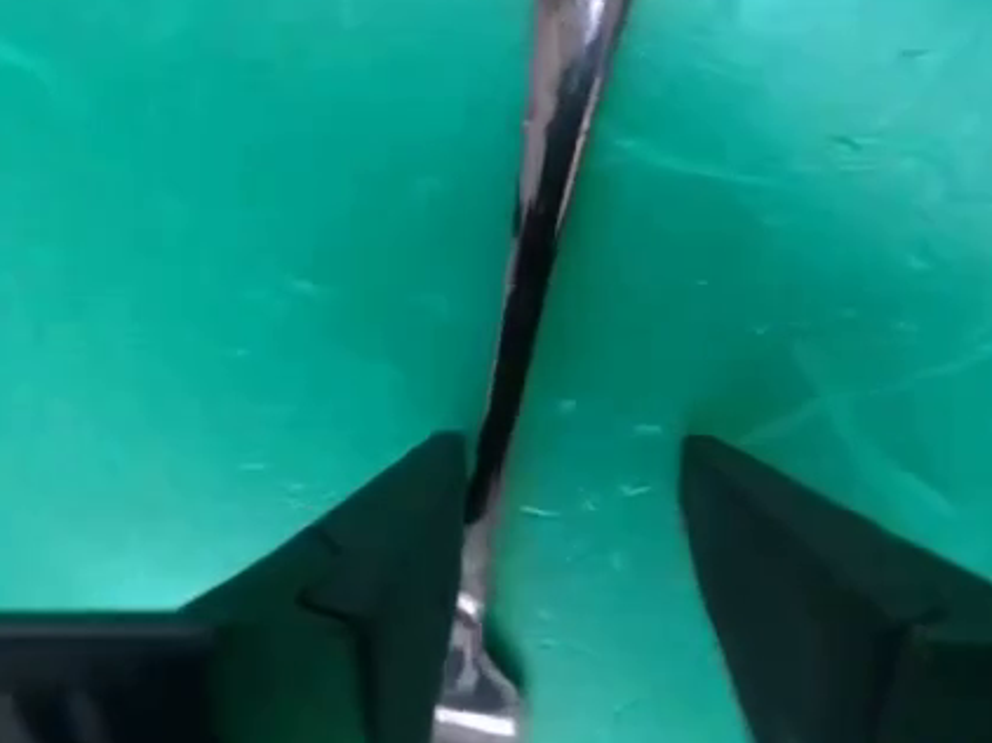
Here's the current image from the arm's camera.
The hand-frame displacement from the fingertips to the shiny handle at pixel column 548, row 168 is 0.01 metres left, 0.04 metres up and 0.00 metres forward.
